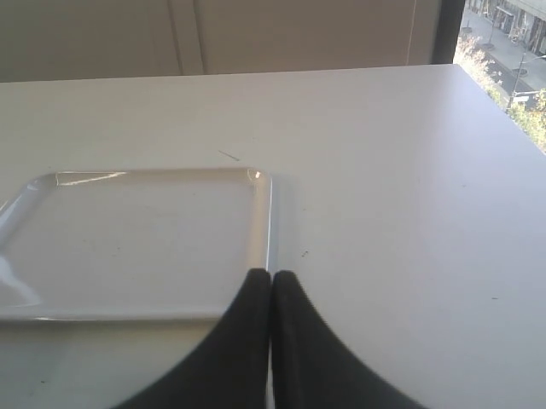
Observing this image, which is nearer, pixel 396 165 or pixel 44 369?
pixel 44 369

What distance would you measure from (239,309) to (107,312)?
0.271m

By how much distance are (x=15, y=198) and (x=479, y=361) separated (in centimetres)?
45.2

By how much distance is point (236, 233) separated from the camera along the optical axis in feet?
1.291

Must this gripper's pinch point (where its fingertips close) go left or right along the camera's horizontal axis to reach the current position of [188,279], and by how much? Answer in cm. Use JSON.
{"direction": "left", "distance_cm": 6.9}

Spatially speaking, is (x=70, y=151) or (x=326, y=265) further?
(x=70, y=151)

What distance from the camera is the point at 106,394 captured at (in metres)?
0.272

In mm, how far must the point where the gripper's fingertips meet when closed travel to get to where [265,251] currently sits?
246

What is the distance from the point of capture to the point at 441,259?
0.353 meters

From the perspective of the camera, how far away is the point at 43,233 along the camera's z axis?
1.339 ft

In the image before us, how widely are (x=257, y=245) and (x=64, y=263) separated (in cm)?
17.0

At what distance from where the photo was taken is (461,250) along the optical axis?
0.360 m

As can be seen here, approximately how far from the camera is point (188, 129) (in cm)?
57.8

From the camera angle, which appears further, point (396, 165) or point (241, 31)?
point (241, 31)

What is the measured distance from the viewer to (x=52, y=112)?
64.6 centimetres

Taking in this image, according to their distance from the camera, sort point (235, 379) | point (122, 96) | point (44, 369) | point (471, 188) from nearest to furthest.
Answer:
point (235, 379) → point (44, 369) → point (471, 188) → point (122, 96)

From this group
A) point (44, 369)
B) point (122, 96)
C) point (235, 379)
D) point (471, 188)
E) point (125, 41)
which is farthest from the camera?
point (125, 41)

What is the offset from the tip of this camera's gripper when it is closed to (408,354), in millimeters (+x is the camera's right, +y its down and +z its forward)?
(92, 81, 163)

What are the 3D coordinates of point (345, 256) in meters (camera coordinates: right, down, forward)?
(0.064, 0.060, 0.362)

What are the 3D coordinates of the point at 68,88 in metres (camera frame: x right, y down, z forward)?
(-0.350, -0.171, 0.732)

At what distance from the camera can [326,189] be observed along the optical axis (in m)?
0.444

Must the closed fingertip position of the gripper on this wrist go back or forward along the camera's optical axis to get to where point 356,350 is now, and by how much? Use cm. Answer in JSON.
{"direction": "forward", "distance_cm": 16.8}

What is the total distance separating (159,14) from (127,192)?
0.567m

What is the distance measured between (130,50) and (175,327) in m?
0.767

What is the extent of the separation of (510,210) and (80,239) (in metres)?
0.405

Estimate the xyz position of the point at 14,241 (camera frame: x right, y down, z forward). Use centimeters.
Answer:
(-24.2, 5.1, 39.9)

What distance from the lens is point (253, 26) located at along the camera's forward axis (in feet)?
3.008
